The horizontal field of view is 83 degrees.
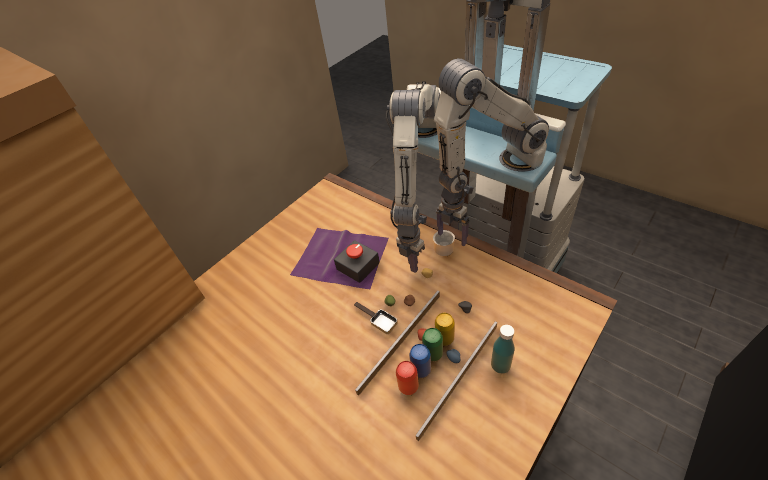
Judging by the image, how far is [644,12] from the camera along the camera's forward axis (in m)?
2.150

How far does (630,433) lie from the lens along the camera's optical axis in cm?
177.5

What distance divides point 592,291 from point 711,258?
151.1 cm

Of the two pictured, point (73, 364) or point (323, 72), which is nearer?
point (73, 364)

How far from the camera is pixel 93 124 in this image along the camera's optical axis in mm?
1802

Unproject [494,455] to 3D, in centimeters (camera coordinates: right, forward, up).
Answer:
(26.6, 103.9, -51.9)

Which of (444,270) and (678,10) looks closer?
(444,270)

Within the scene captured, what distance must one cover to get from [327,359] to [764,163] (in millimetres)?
2457

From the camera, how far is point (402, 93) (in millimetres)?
1133

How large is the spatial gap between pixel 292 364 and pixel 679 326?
6.153 ft

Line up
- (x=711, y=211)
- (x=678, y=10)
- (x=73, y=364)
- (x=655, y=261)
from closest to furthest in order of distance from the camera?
(x=73, y=364), (x=678, y=10), (x=655, y=261), (x=711, y=211)

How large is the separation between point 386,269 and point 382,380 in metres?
0.399

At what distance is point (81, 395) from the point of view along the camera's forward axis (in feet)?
4.100

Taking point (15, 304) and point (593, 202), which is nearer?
point (15, 304)

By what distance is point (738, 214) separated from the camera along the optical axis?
8.091 feet

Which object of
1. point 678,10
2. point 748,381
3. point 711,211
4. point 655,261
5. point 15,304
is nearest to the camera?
point 15,304

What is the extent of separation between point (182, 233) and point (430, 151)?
5.094ft

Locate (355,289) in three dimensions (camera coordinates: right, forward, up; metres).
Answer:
(-0.094, 1.429, -0.164)

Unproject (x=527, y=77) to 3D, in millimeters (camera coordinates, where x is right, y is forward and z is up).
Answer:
(446, 1341, 505)

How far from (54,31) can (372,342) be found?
1617 mm

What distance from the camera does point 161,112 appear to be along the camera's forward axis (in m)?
2.002

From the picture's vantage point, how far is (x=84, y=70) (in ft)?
5.585

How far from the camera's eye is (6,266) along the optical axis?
3.194 ft
